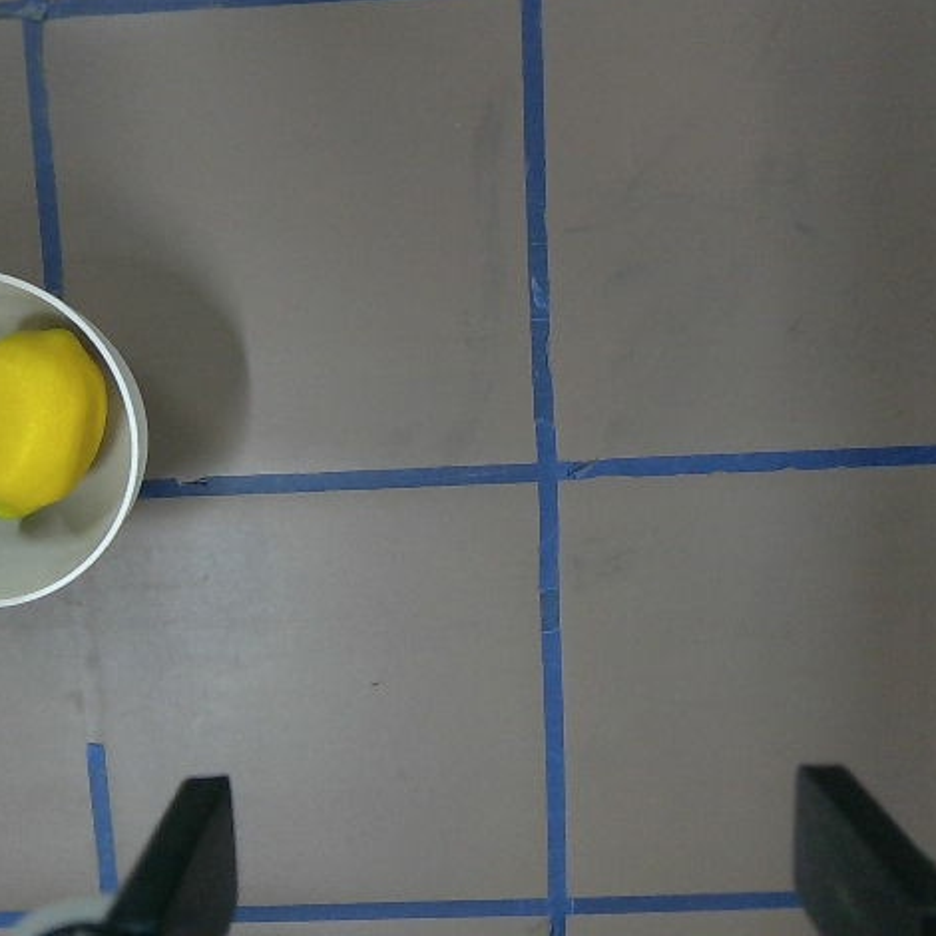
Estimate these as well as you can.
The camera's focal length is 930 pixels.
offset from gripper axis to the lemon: 20.0 centimetres to the left and 5.3 centimetres up
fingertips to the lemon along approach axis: 27.1 centimetres
